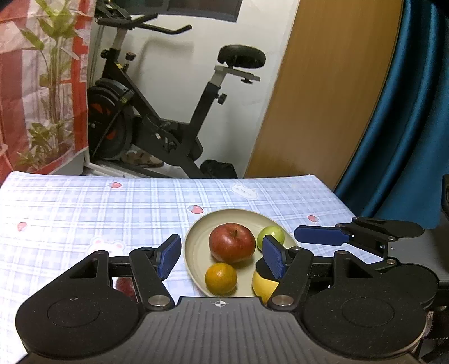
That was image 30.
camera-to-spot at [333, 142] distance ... 57 cm
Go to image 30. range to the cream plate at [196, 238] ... 33 cm
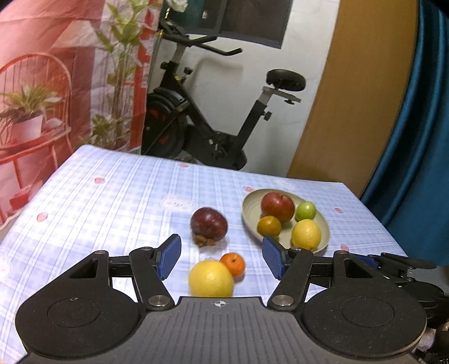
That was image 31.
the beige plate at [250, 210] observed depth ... 42 cm
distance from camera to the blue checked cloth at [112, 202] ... 37 cm
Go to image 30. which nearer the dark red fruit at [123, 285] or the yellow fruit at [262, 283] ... the dark red fruit
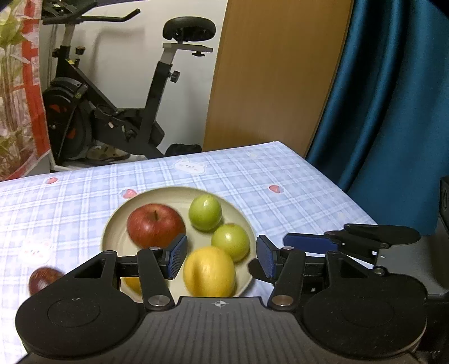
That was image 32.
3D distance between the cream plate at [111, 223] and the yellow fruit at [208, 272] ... 15 cm
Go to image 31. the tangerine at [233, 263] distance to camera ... 28 cm
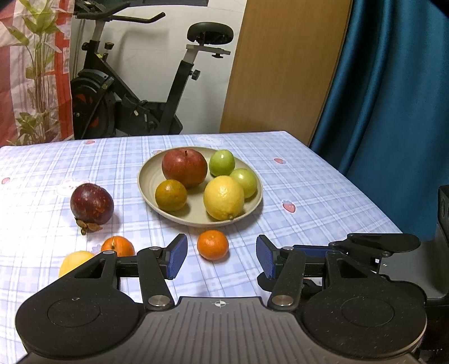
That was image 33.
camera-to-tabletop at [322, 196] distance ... 39 cm
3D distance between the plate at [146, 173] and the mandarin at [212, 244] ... 17 cm
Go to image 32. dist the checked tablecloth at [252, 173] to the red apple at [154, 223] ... 26 cm
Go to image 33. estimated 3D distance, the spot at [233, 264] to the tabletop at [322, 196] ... 25 cm
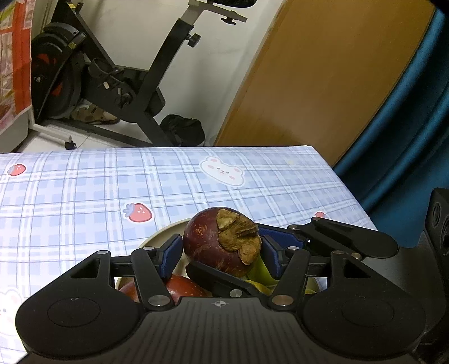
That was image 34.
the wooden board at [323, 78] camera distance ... 36 cm
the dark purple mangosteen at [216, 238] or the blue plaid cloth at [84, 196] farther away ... the blue plaid cloth
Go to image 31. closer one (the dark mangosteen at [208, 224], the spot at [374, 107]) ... the dark mangosteen at [208, 224]
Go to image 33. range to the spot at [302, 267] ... 8 cm
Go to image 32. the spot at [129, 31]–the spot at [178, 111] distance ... 58 cm
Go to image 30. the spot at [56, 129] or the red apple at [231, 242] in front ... the red apple at [231, 242]
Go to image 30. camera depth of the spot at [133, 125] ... 105 cm
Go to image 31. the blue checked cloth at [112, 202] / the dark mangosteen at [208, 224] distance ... 20 cm
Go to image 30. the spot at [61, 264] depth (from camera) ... 23 cm
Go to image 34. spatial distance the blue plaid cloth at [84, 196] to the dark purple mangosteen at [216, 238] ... 15 cm
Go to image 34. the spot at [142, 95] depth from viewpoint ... 74 cm
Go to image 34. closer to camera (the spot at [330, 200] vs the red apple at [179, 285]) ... the red apple at [179, 285]
